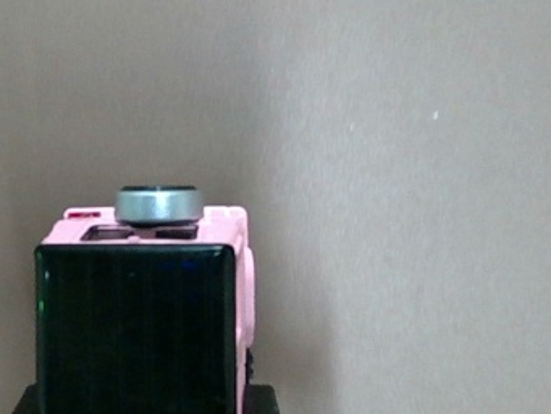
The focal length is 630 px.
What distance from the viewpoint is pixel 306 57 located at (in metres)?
0.177

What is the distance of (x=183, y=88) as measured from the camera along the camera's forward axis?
17.4cm

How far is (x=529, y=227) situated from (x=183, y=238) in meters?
0.107

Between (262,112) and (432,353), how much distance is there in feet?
0.270

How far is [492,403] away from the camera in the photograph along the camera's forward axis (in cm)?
18.6

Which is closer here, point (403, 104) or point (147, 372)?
point (147, 372)

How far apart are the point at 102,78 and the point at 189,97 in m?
0.026

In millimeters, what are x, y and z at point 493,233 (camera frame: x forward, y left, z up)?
(183, -59, -7)

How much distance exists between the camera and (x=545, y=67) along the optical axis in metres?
0.182

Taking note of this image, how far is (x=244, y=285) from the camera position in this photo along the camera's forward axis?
0.153 m

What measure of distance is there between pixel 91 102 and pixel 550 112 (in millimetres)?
128

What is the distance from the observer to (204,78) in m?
0.175

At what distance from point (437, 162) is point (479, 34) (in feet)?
0.122

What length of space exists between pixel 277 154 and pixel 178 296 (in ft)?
0.229

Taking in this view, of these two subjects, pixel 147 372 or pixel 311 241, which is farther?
pixel 311 241

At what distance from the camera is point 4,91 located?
0.558ft

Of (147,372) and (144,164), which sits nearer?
(147,372)

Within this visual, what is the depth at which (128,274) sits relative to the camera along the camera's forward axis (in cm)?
11.7

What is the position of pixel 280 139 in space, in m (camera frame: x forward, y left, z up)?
(0.177, -0.001, 0.019)

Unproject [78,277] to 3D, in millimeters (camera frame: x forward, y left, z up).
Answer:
(116, 38, -13)

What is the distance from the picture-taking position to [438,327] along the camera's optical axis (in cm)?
18.3
